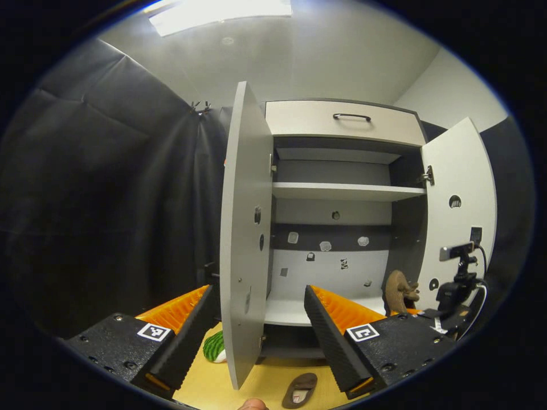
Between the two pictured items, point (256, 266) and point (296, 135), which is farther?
point (296, 135)

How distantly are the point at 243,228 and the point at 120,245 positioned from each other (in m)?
0.53

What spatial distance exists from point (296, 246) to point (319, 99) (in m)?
0.60

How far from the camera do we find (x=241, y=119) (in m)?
0.23

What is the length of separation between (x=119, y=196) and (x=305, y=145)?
2.177ft

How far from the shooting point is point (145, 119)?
546 mm

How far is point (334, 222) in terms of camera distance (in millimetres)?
674

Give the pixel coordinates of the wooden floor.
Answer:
(269, 381)

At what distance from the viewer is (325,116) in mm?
451

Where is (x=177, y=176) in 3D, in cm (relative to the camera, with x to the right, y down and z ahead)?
(-43.8, -15.3, 74.4)

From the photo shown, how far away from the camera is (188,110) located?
0.81 metres

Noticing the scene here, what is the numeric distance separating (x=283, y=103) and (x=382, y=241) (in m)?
0.68

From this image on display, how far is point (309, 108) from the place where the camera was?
0.46 meters

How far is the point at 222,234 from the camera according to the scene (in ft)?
0.68

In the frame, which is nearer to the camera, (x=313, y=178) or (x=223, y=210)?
(x=223, y=210)

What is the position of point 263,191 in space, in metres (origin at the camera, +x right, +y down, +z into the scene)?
(-0.020, -0.032, 0.371)

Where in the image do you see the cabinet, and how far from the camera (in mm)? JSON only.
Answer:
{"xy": [346, 123], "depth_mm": 440}

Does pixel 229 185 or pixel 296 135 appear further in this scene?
pixel 296 135

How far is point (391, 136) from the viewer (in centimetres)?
41.4
